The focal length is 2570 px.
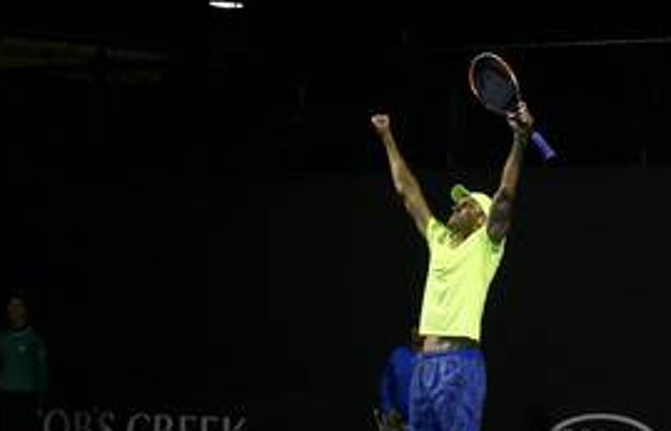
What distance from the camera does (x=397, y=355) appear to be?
61.3 feet

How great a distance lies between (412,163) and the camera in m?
20.1

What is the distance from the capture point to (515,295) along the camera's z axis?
63.5 ft

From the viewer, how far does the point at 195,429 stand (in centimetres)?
2062

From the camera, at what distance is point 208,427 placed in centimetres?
2055

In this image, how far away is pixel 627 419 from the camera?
18812 mm
